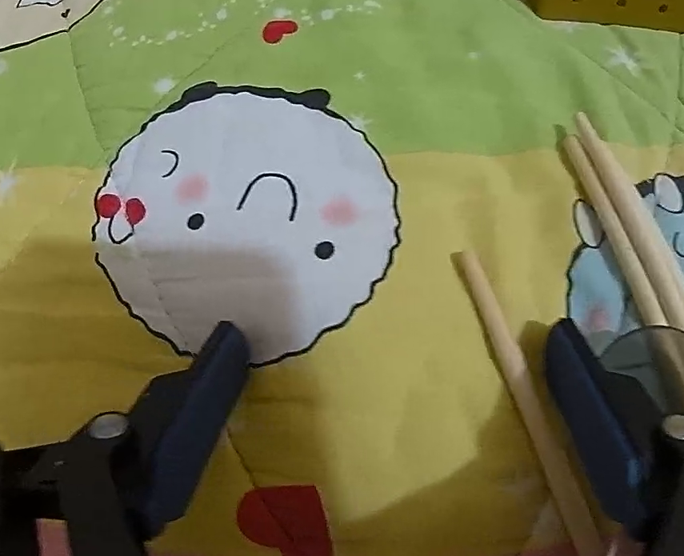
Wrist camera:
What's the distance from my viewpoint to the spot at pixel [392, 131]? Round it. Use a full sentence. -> In camera coordinates, the spot at pixel [392, 131] has a depth of 0.15 meters.
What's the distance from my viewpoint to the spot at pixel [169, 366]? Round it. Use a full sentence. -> In camera coordinates, the spot at pixel [169, 366] has a depth of 0.12 meters.
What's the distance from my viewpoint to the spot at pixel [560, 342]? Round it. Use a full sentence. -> In camera coordinates, the spot at pixel [560, 342] has a depth of 0.10 meters.
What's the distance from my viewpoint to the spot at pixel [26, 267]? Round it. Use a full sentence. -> In camera coordinates, the spot at pixel [26, 267] has a depth of 0.13 meters.
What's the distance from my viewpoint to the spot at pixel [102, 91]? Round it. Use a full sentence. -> In camera coordinates, the spot at pixel [102, 91] has a depth of 0.17 meters.
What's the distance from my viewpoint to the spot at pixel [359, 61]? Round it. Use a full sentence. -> In camera coordinates, the spot at pixel [359, 61] has a depth of 0.16 meters.
